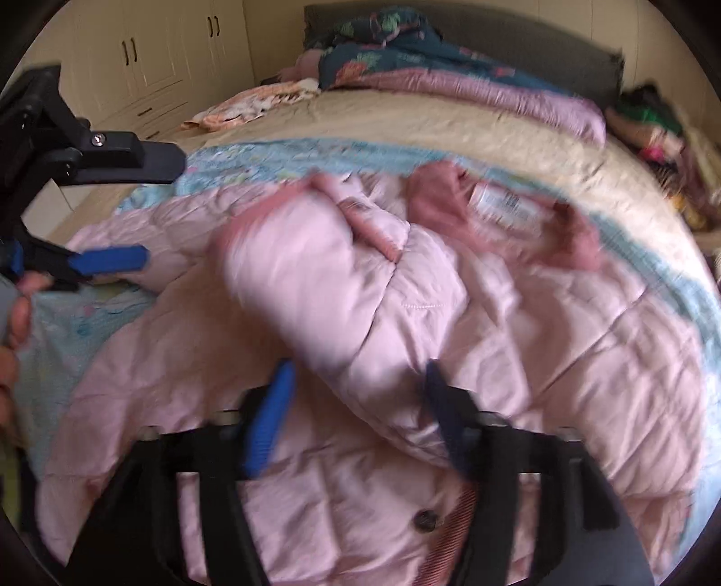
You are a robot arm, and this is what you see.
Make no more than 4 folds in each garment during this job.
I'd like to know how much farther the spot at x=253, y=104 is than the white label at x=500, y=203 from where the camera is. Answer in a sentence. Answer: The spot at x=253, y=104 is farther by 45.7 cm.
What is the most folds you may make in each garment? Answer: 4 folds
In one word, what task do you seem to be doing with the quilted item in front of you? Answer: folding
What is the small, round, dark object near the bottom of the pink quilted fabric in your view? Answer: a button
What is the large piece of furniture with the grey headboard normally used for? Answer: sleeping
